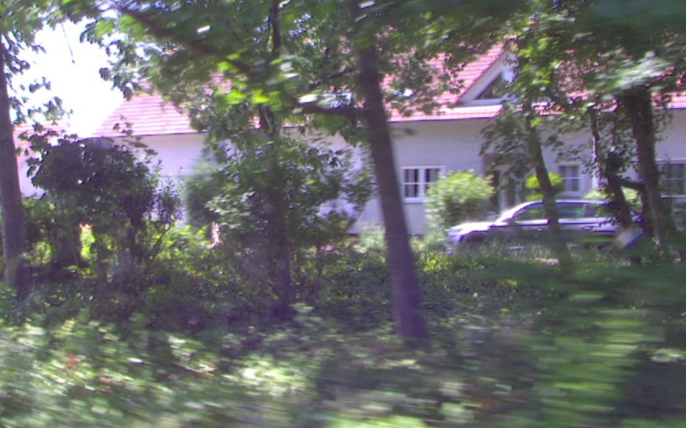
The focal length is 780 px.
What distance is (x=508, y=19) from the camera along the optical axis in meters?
4.76

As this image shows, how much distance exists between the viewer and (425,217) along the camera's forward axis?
27.2 m

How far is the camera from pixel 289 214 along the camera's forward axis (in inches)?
332

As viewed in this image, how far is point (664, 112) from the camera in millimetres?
10209

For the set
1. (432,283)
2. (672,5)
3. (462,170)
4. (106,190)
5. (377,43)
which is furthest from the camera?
(462,170)

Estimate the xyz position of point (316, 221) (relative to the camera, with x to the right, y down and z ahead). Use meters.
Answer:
(-0.33, 0.09, 9.29)

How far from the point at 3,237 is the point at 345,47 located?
735 cm

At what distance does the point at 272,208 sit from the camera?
9.17 meters

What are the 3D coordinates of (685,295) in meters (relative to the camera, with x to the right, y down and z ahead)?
(1.65, 0.39, 4.21)

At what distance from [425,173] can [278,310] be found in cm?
1810

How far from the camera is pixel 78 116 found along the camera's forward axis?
12.1 m

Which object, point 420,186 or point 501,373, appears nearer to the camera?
point 501,373

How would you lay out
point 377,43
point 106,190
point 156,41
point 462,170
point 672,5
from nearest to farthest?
point 672,5 → point 156,41 → point 377,43 → point 106,190 → point 462,170

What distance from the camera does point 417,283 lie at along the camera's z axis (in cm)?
721

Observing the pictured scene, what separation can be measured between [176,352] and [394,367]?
5.84 ft

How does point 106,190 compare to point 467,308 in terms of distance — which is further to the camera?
point 467,308

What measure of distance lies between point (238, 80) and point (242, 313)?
353 cm

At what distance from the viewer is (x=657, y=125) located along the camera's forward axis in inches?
408

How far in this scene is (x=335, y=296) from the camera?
11.5 m

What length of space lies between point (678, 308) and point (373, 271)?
373 inches

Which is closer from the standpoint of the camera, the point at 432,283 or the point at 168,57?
the point at 168,57

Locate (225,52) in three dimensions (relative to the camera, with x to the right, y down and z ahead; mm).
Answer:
(-855, -1128, 5603)

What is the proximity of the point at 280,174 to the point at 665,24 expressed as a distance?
4.89m
